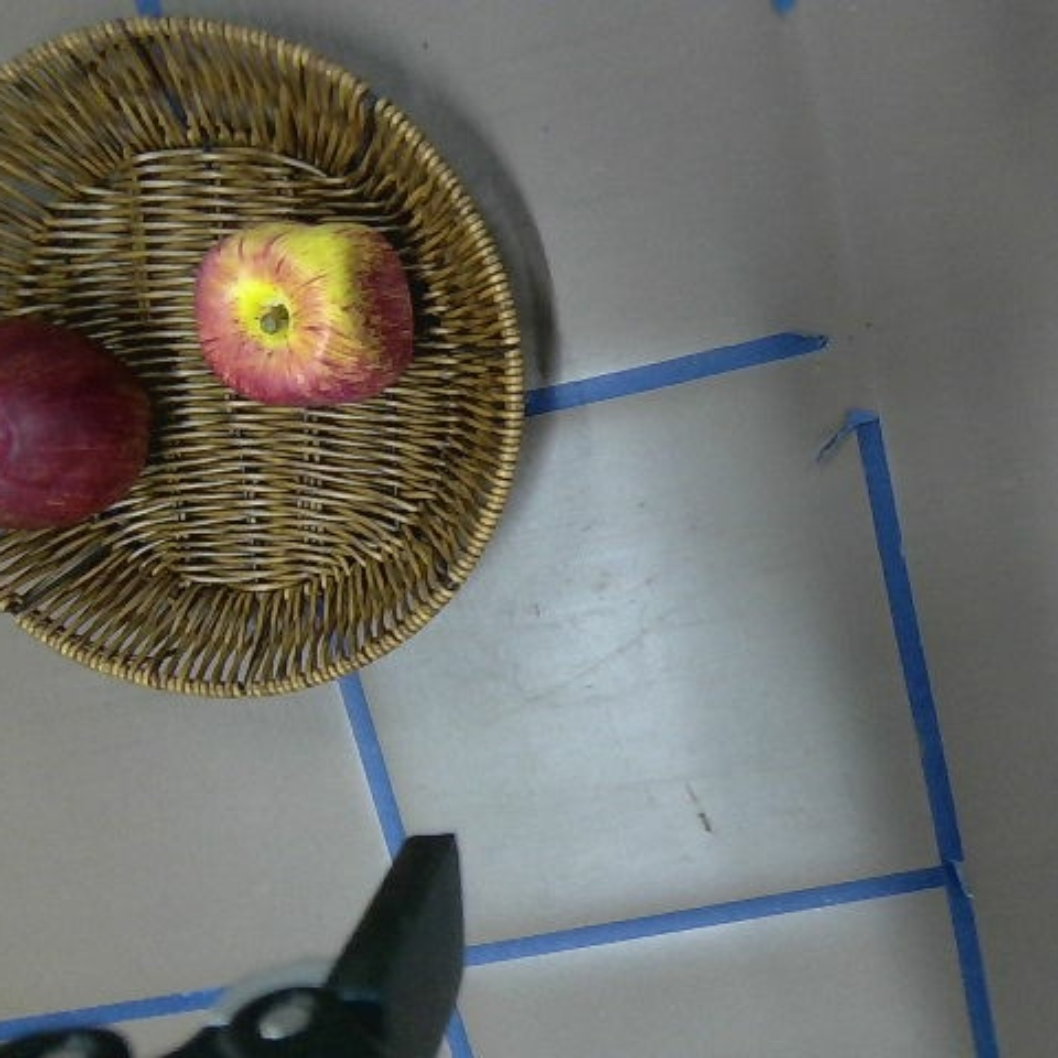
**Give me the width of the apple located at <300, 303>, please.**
2.8 inches

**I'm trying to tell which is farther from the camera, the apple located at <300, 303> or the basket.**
the basket

